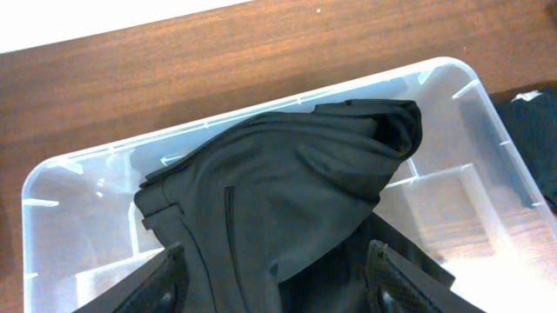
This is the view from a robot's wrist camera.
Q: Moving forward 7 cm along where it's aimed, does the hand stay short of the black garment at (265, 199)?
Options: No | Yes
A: Yes
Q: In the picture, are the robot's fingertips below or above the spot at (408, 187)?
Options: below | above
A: below
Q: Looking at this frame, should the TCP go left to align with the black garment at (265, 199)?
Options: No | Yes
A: Yes
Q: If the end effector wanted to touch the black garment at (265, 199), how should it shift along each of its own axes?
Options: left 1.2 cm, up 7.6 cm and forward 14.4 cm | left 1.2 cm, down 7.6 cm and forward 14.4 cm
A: left 1.2 cm, down 7.6 cm and forward 14.4 cm
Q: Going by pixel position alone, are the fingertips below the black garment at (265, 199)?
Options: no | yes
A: yes
